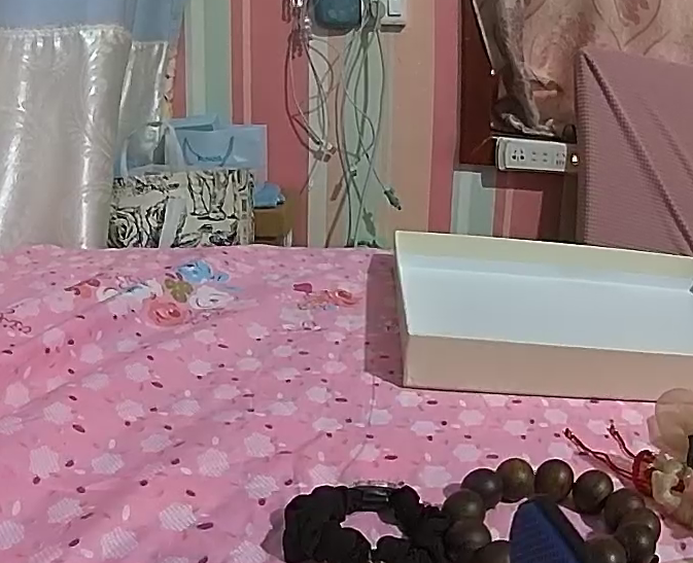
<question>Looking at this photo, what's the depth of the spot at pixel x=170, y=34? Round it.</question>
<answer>Around 114 cm.</answer>
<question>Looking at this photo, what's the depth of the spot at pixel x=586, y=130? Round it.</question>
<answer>Around 112 cm.</answer>
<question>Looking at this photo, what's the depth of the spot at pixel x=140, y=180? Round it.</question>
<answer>Around 81 cm.</answer>
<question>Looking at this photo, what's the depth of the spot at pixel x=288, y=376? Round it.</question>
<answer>Around 38 cm.</answer>
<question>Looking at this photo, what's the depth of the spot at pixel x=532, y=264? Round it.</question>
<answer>Around 58 cm.</answer>
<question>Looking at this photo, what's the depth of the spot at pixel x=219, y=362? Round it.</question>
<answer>Around 38 cm.</answer>
